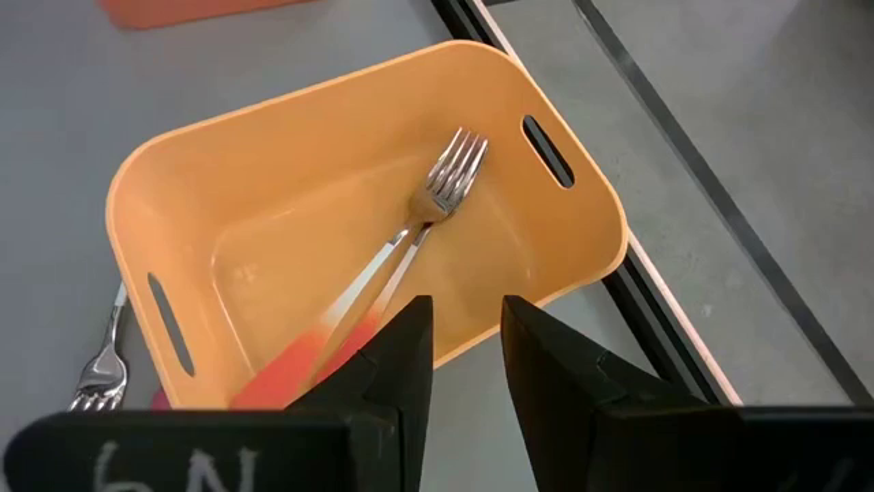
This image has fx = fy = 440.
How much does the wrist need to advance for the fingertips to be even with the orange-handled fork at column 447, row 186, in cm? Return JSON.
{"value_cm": 17.1}
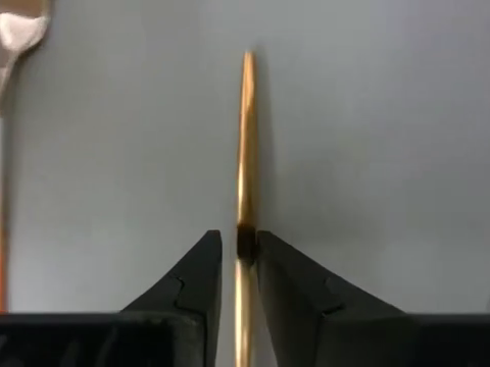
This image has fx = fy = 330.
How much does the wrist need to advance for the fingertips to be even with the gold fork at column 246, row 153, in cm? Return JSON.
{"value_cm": 0.7}
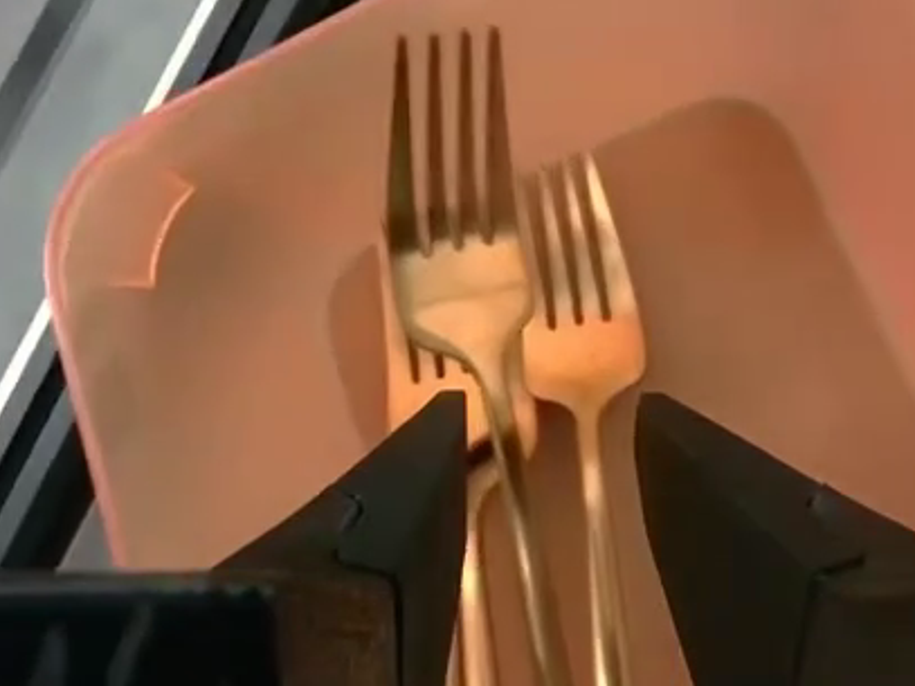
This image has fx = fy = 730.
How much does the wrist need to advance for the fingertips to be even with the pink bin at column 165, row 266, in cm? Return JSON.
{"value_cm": 2.6}
